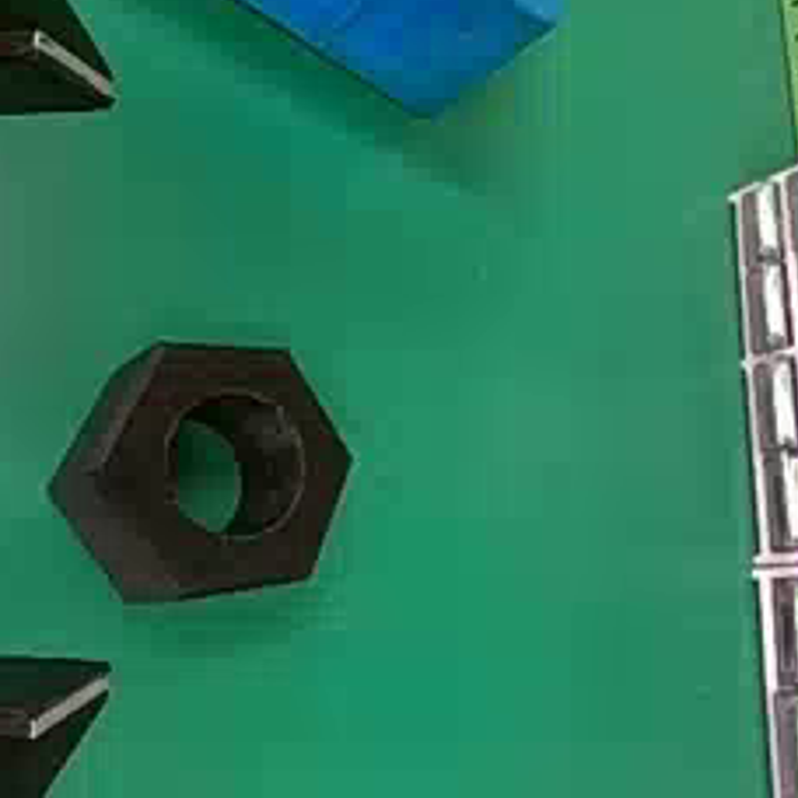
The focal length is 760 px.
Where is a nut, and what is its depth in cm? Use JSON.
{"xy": [229, 386], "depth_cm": 26.4}
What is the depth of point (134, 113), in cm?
31.2
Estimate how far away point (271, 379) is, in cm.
27.6
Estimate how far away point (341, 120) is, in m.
0.388
